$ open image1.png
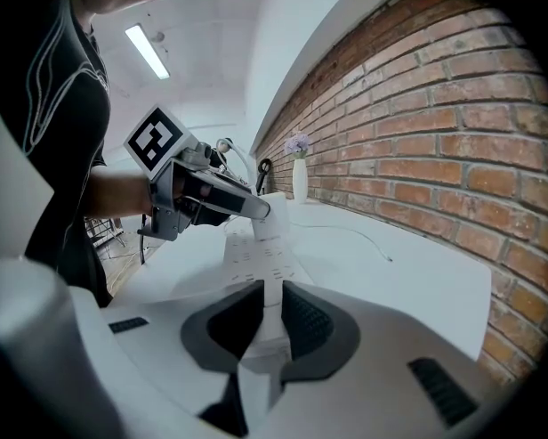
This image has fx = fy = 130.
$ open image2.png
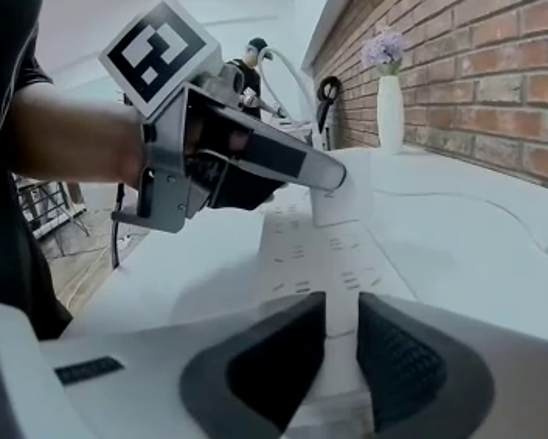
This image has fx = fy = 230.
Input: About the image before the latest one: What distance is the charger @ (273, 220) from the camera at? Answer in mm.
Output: 195
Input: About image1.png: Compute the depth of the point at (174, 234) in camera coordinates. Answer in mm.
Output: 157
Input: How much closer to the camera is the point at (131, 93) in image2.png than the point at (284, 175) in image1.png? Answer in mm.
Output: 1001
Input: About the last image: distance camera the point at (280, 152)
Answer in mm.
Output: 157
